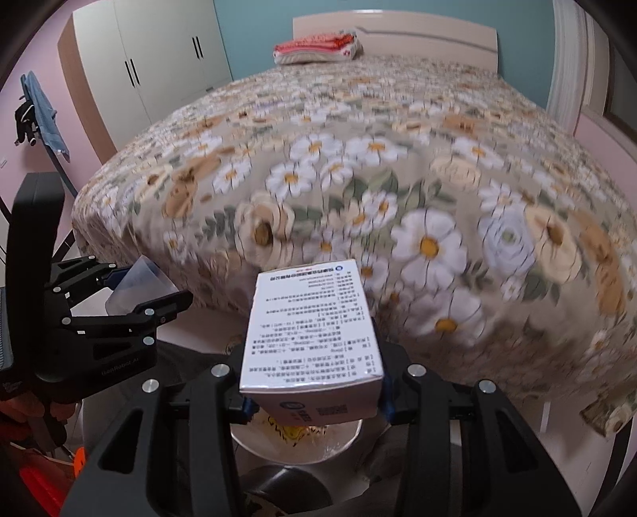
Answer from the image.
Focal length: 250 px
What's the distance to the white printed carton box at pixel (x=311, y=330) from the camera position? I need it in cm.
7.8 centimeters
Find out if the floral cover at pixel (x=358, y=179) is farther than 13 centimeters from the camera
Yes
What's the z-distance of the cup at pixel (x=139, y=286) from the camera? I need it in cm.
15.7 centimeters
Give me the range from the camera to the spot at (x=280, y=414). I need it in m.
0.080 meters
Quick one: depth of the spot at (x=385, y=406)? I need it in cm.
6.7 centimeters
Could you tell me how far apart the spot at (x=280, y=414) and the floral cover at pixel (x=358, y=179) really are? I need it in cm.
23.1 centimeters
